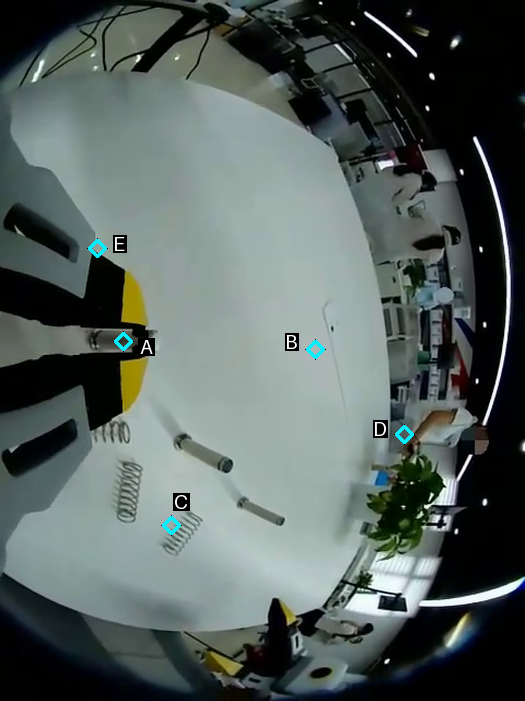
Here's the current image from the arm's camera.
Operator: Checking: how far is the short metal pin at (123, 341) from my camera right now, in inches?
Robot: It's 4.5 in away.
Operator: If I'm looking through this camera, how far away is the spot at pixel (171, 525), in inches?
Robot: It's roughly 6.2 in from the lens.
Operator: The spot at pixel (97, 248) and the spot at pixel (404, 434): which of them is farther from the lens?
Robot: The spot at pixel (404, 434), it's more distant.
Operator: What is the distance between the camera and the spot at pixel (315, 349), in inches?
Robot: Approximately 14.4 in.
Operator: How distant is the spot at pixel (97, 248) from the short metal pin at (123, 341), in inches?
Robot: The distance is about 3.2 in.
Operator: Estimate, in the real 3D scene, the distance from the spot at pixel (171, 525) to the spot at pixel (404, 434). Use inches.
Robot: About 58.4 in, straight-line.
